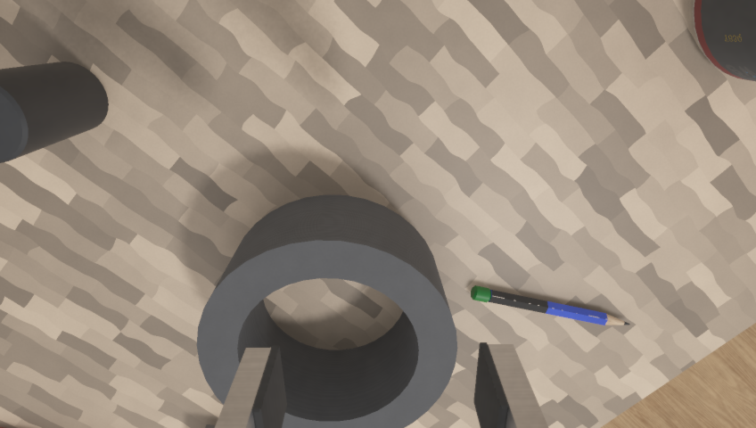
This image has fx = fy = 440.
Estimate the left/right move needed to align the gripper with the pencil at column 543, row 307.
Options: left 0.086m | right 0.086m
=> right 0.086m
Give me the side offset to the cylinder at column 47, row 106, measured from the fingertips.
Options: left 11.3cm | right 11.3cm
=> left 11.3cm
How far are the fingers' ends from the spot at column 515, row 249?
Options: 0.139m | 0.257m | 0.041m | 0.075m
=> 0.139m
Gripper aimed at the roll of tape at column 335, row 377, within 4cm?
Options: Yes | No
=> No
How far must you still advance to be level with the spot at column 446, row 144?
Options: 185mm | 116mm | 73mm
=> 116mm
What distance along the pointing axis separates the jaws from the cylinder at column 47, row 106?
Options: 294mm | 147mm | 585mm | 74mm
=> 74mm
